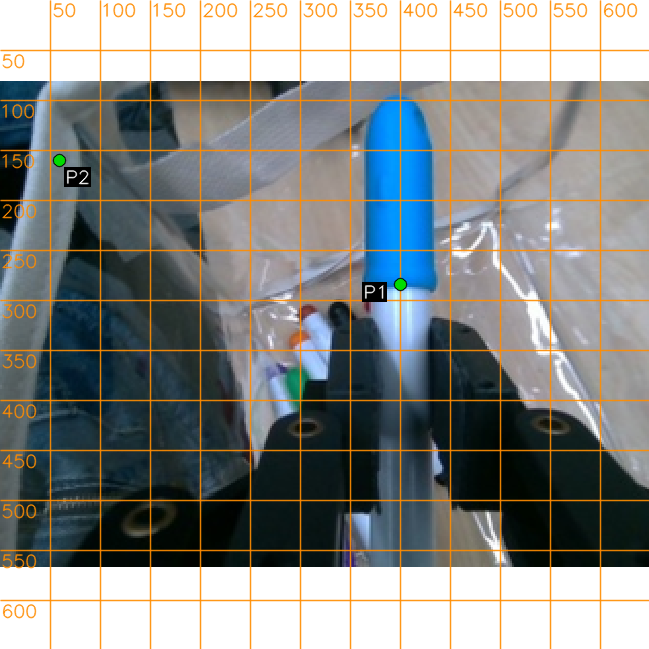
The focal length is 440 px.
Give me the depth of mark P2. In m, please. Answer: 0.105
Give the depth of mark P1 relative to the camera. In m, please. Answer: 0.104
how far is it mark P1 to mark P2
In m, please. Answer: 0.083
